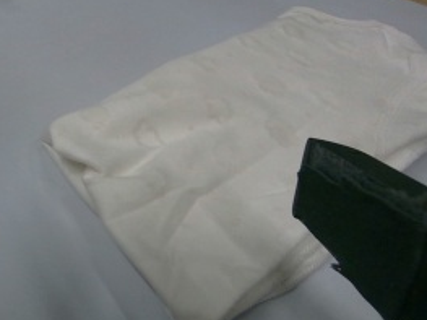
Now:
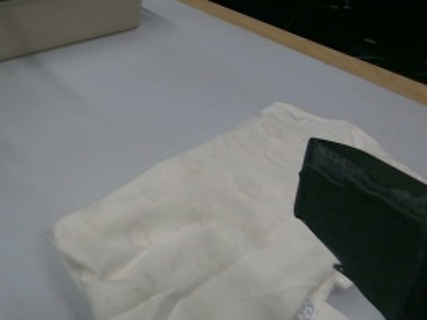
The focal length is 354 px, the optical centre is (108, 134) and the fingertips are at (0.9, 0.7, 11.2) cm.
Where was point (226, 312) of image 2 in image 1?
[253, 208]
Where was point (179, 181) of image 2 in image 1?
[192, 78]
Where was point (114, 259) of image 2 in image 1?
[121, 157]
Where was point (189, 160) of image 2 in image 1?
[202, 58]
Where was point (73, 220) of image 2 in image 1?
[73, 118]
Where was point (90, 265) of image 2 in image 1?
[93, 163]
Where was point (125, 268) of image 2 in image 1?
[135, 167]
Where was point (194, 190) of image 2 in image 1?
[209, 88]
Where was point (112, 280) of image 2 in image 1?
[121, 176]
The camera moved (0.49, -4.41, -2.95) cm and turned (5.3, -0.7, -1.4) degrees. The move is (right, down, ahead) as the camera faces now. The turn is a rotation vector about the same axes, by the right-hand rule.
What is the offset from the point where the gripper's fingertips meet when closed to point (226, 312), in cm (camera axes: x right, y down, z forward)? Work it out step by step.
In image 1: (253, 208)
Lens distortion: small
With the camera's turn undone = (253, 208) rotated by (-5.3, 0.7, 1.4) degrees = (259, 247)
Shift in y = 247 - 312 = -65 px
Pixels from centre = 247 - 134 = 113 px
Depth = (focal length * move down - pixels from centre * move ahead) / shift = (354 * (-4.41) - 113 * (-2.95)) / (-65) = (-1561.14 - (-333.35)) / (-65) = -1227.79 / (-65) = 18.9 cm
Right of the camera = (x - centre x) * depth / focal length = (226 - 108) * 18.9 / 354 = 6.3 cm
Down from the camera = (y - centre y) * depth / focal length = (312 - 134) * 18.9 / 354 = 9.5 cm
From the fingertips = (right, down, depth) - fingertips = (6.3, 9.5, 18.9) - (0.9, 0.7, 11.2) = (5.4, 8.8, 7.7) cm
Is that point where the fingertips would close? no
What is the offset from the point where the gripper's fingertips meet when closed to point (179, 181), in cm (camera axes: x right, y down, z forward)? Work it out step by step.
In image 1: (192, 78)
Lens distortion: small
With the camera's turn undone = (192, 78) rotated by (-5.3, 0.7, 1.4) degrees = (197, 113)
Shift in y = 113 - 181 = -68 px
Pixels from centre = 113 - 134 = -21 px
Depth = (focal length * move down - pixels from centre * move ahead) / shift = (354 * (-4.41) - (-21) * (-2.95)) / (-68) = (-1561.14 - 61.95) / (-68) = -1623.09 / (-68) = 23.9 cm
Right of the camera = (x - centre x) * depth / focal length = (179 - 108) * 23.9 / 354 = 4.8 cm
Down from the camera = (y - centre y) * depth / focal length = (181 - 134) * 23.9 / 354 = 3.2 cm
From the fingertips = (right, down, depth) - fingertips = (4.8, 3.2, 23.9) - (0.9, 0.7, 11.2) = (3.9, 2.5, 12.7) cm
Is that point where the fingertips would close? no
